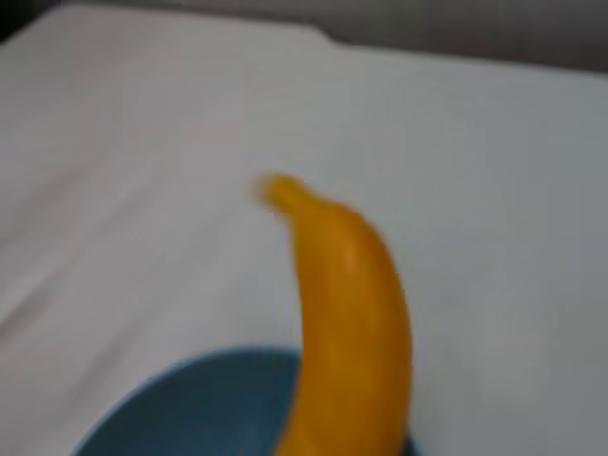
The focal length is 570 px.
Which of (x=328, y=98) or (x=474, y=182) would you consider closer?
(x=474, y=182)

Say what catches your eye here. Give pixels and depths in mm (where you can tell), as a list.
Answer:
- bowl (191, 409): 268 mm
- banana (351, 314)

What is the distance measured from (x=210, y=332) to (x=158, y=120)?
0.249 metres

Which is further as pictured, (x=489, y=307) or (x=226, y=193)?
(x=226, y=193)

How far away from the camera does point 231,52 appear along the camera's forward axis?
22.46 inches

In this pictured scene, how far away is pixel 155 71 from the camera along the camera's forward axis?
576 mm

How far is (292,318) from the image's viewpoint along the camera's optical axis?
0.330m

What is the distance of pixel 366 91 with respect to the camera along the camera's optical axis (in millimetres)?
478

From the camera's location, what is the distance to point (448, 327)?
306mm

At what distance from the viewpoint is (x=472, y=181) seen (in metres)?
0.380

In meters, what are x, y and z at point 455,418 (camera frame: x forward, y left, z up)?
(0.271, -0.068, -0.089)

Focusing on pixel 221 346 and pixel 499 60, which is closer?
pixel 221 346

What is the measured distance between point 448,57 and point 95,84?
1.132 ft

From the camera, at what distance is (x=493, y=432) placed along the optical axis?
0.863 feet

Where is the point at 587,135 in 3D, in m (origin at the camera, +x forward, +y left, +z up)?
(0.389, -0.186, 0.063)

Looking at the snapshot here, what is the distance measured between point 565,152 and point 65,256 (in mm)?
348

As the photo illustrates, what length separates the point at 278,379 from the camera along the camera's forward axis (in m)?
0.264

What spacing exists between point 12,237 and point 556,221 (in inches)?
14.92
